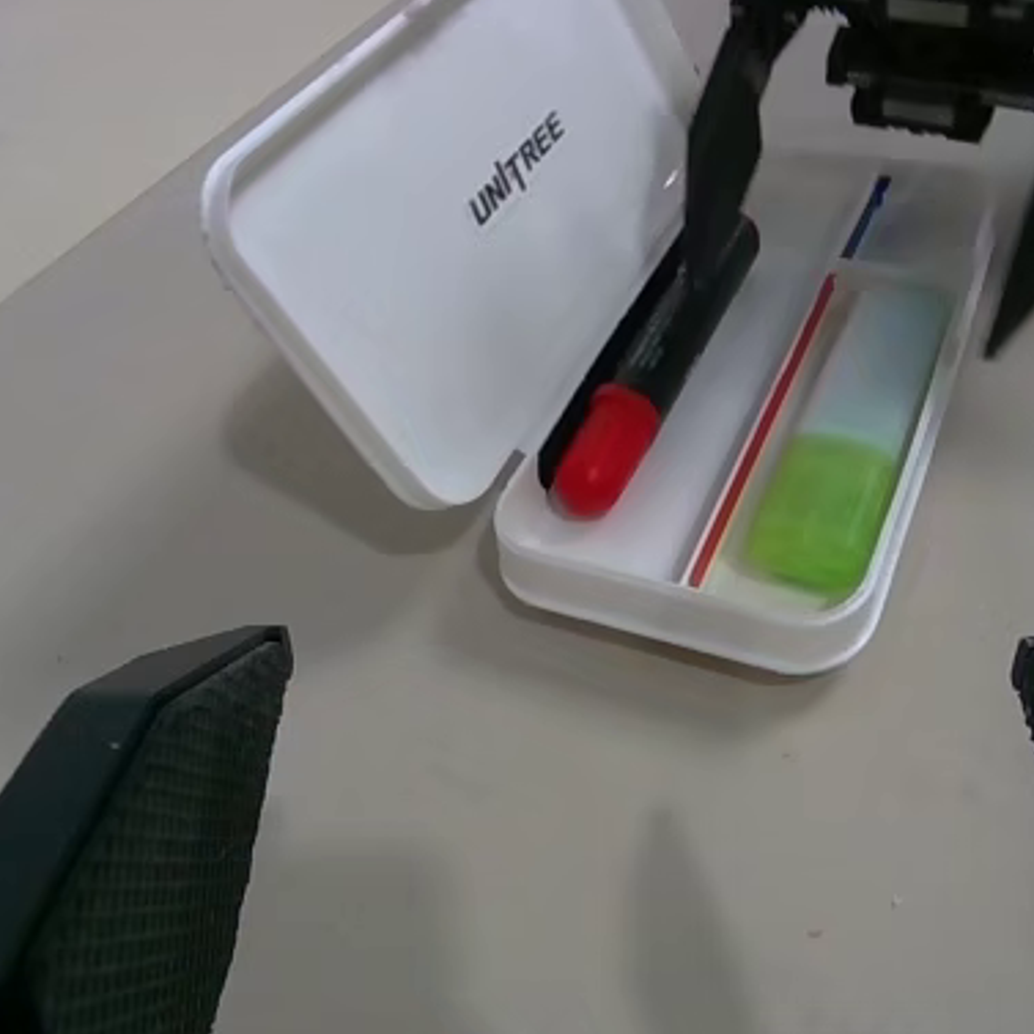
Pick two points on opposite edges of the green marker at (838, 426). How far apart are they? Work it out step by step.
Real size ≈ 2.6 cm
Opposite edges: (803, 412), (902, 452)
Size in pixels = √((902 − 803)² + (452 − 412)²) = 107 px
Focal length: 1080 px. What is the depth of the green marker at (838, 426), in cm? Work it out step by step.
Distance = focal length × real size / size in pixels = 1080 × 2.6 / 107 = 26.2 cm
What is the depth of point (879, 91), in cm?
29.5
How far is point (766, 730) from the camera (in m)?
0.219
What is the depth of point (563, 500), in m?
0.253
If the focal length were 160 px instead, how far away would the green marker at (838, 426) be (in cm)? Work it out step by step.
Distance = focal length × real size / size in pixels = 160 × 2.6 / 107 = 3.9 cm
